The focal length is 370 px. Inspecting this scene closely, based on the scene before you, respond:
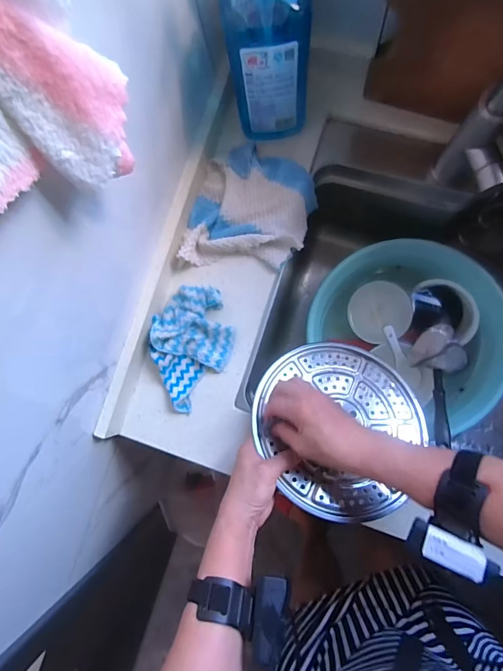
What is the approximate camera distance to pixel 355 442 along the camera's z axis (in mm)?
381

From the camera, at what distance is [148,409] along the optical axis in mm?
515

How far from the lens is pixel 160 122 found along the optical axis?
430 mm

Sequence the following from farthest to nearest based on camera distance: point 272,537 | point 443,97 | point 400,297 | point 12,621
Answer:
point 272,537 > point 400,297 > point 443,97 > point 12,621

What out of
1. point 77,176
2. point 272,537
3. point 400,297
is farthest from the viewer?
point 272,537

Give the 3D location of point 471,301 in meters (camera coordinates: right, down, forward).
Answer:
(0.366, -0.057, 0.612)

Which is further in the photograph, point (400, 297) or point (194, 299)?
point (400, 297)

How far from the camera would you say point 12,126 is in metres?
0.225

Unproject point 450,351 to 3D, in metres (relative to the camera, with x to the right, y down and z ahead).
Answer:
(0.344, 0.028, 0.636)

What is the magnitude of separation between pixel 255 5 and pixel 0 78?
302 millimetres

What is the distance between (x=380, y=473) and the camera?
1.204 ft

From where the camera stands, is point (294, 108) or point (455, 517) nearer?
point (455, 517)

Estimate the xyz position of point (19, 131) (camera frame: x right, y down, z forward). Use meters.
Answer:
(-0.146, -0.128, 0.231)

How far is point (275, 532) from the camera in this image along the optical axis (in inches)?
48.54

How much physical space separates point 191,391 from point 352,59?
0.510 metres

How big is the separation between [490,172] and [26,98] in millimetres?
483

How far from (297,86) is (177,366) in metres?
0.391

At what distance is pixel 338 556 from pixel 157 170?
102.5 centimetres

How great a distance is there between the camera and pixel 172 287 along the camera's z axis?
0.534 m

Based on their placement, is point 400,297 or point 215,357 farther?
point 400,297

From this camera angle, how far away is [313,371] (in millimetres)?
521

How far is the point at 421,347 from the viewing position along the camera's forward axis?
2.089 feet

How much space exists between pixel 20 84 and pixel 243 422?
1.355 feet
